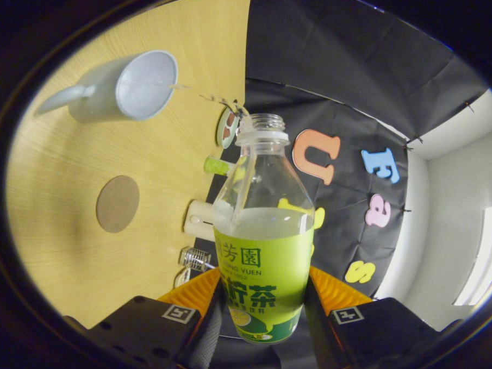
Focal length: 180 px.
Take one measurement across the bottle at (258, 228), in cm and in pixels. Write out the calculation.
Real size ≈ 5.4 cm
Edges: (214, 228), (312, 228)
Apparent size = 312 − 214 = 98 px
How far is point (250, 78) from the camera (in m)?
0.861
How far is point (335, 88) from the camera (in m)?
0.832
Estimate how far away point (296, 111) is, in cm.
90.2
